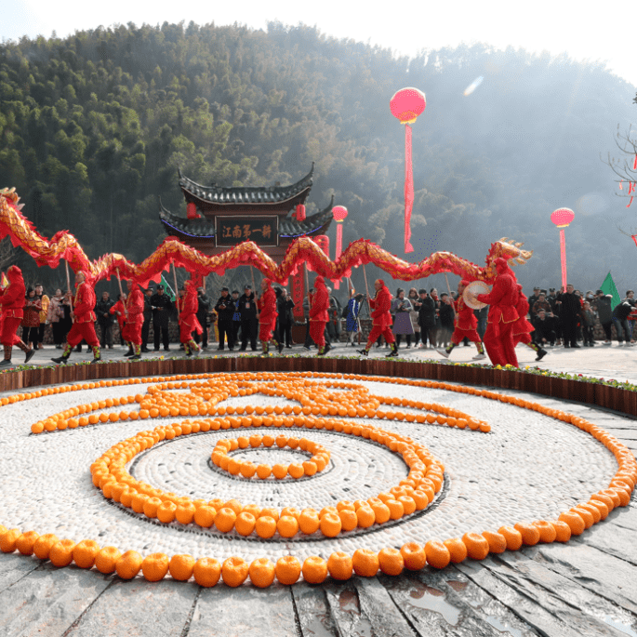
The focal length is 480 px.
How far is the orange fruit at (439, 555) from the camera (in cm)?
182.8
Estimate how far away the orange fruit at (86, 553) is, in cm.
181.7
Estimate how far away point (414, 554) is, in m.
1.82
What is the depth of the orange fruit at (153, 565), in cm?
173.3
